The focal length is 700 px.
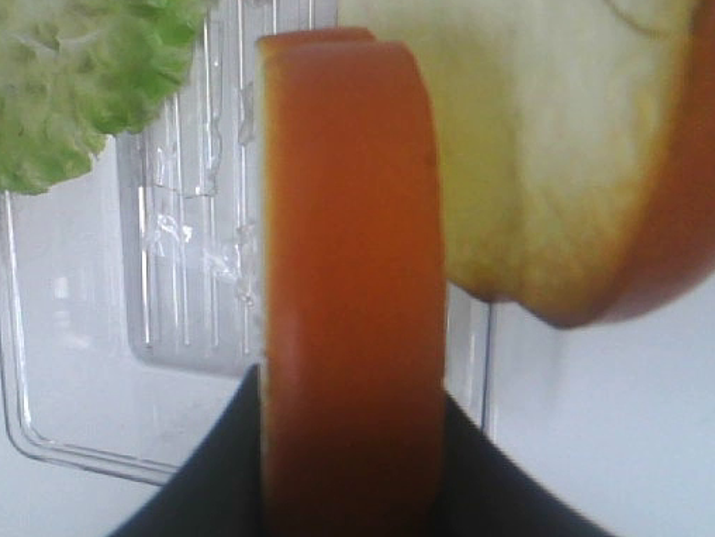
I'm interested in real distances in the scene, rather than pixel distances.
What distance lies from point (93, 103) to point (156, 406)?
10.7 cm

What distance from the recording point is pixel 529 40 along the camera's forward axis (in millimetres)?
95

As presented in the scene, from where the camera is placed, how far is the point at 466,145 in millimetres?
111

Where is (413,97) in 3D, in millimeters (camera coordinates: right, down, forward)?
(6, -18, 76)

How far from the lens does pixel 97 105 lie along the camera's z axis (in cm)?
20.4

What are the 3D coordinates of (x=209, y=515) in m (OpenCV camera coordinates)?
(-0.016, 0.026, 0.076)

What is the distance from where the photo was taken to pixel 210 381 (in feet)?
0.78

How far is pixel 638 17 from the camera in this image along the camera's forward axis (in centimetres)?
7.6

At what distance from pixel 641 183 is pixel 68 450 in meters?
0.24

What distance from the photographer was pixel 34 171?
18.7 centimetres

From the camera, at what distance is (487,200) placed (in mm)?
107

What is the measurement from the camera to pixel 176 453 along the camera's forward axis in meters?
0.25

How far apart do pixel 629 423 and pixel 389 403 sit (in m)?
0.15

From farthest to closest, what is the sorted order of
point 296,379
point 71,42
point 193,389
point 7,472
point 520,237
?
point 7,472
point 193,389
point 71,42
point 520,237
point 296,379

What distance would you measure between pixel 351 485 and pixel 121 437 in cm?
20.2

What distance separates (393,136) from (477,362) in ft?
0.49

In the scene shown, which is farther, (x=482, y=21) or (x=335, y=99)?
(x=482, y=21)

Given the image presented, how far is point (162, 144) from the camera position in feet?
0.72

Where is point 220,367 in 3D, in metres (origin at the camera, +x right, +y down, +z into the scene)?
(-0.046, 0.033, 0.236)

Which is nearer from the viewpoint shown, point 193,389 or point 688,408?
point 688,408

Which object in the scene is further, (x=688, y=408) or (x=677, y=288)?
(x=688, y=408)

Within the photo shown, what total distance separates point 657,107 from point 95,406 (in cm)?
23.0

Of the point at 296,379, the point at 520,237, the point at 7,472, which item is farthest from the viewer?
the point at 7,472
